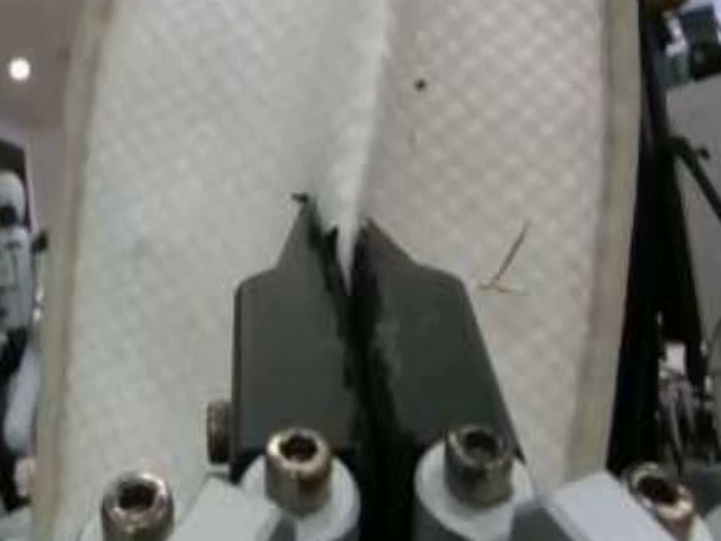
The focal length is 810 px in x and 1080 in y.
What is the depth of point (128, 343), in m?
0.17
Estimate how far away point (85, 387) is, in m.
0.17
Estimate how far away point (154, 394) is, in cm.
16.7
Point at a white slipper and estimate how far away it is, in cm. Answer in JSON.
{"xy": [343, 40], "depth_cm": 16.5}
